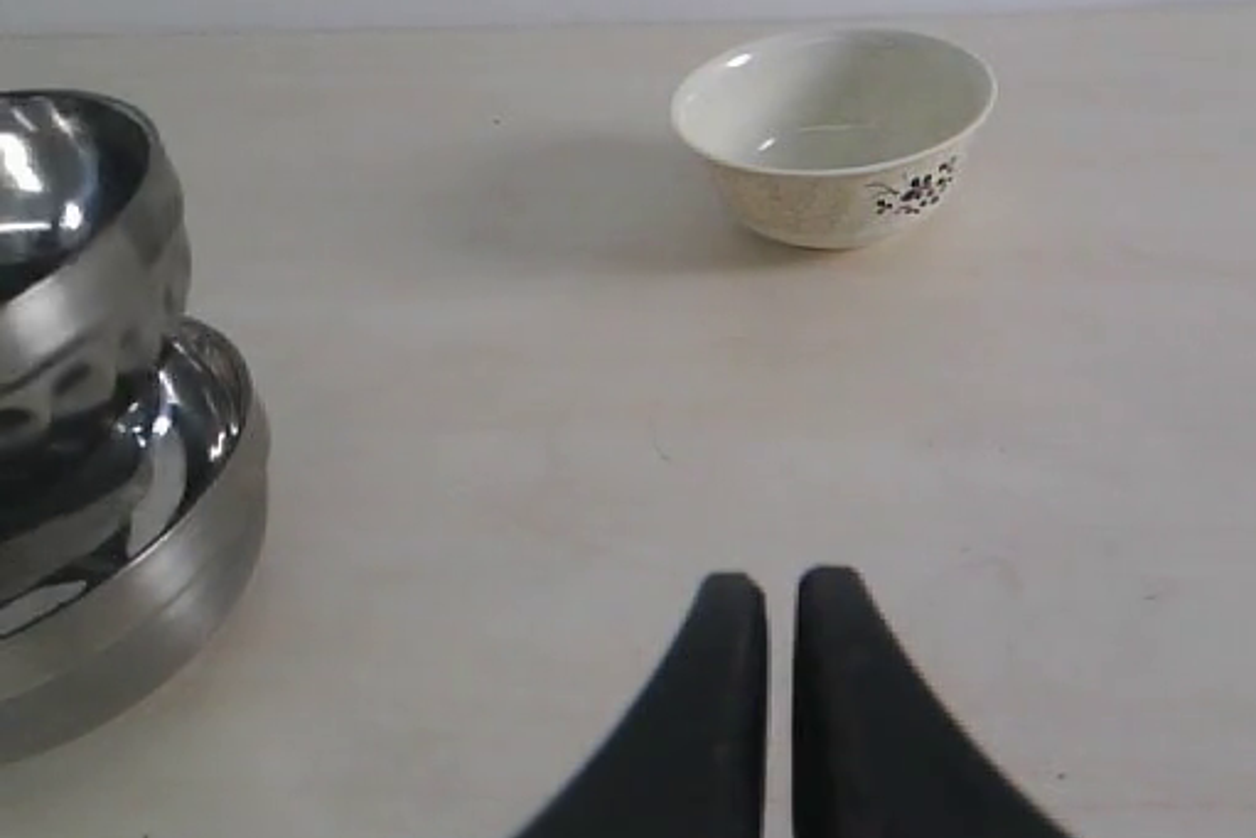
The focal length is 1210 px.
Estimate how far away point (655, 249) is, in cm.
49.8
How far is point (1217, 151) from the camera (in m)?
0.521
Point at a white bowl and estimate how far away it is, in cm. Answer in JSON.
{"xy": [832, 136], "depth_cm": 52.5}
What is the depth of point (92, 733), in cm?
32.5
